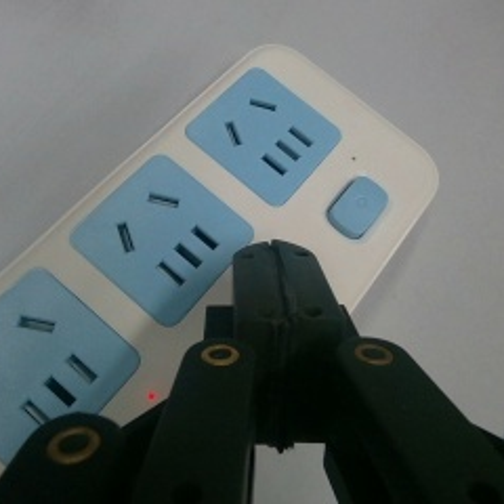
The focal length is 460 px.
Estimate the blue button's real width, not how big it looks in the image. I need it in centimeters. 1.2 centimetres
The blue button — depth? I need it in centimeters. 12.5 centimetres
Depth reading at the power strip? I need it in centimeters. 12.7 centimetres
